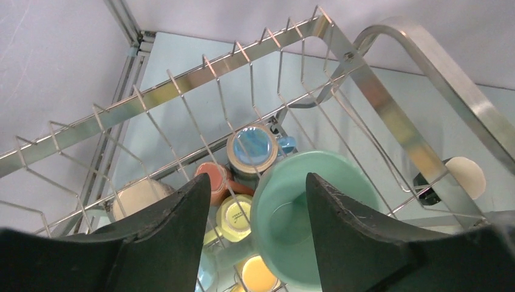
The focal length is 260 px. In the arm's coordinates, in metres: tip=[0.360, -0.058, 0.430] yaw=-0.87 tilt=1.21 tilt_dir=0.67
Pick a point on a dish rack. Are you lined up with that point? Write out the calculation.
Dish rack: pixel (498, 134)
Spot straight below the gripper: (244, 213)
Error right in the picture ≈ 0.165 m
Error up in the picture ≈ 0.032 m
Picture right, in the arm's axes = (cos(yaw), sin(yaw)) = (cos(-0.87), sin(-0.87)) = (0.645, -0.764)
Picture up, in the arm's axes = (-sin(yaw), cos(yaw)) = (0.764, 0.645)
Move = error right · picture right + error up · picture up = 0.165 · (0.645, -0.764) + 0.032 · (0.764, 0.645) = (0.131, -0.105) m
New position = tip + move = (0.360, -0.058) + (0.131, -0.105) = (0.491, -0.163) m
Distance to move = √(0.131² + (-0.105)²) = 0.168 m
Lined up (within 0.02 m)? 0.168 ≥ 0.02, so no
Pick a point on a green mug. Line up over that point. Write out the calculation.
Green mug: pixel (279, 239)
Spot straight below the gripper: (244, 213)
Error right in the picture ≈ 0.022 m
Error up in the picture ≈ -0.034 m
Picture right, in the arm's axes = (cos(yaw), sin(yaw)) = (cos(-0.87), sin(-0.87)) = (0.645, -0.764)
Picture up, in the arm's axes = (-sin(yaw), cos(yaw)) = (0.764, 0.645)
Move = error right · picture right + error up · picture up = 0.022 · (0.645, -0.764) + (-0.034) · (0.764, 0.645) = (-0.012, -0.039) m
New position = tip + move = (0.360, -0.058) + (-0.012, -0.039) = (0.348, -0.097) m
Distance to move = √((-0.012)² + (-0.039)²) = 0.041 m
Already lined up (within 0.02 m)? 0.041 ≥ 0.02, so no
